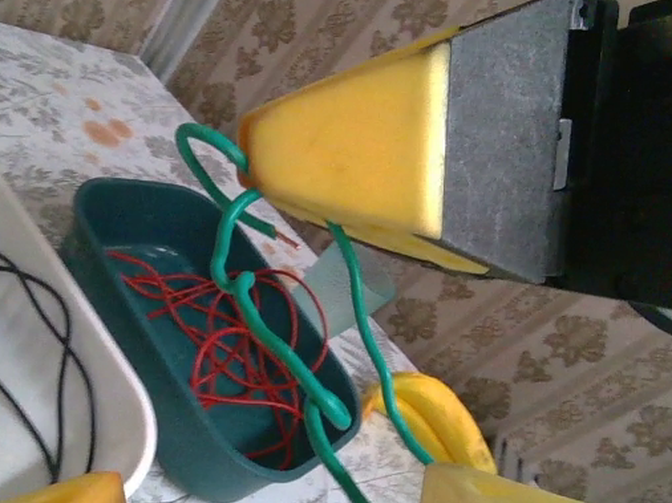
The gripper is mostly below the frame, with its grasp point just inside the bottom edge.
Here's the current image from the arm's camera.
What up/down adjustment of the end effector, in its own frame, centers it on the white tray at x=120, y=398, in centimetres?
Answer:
Down by 8.7 cm
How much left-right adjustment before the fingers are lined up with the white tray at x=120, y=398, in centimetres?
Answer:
Left by 7.6 cm
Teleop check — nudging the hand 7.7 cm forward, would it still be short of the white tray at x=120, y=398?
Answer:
Yes
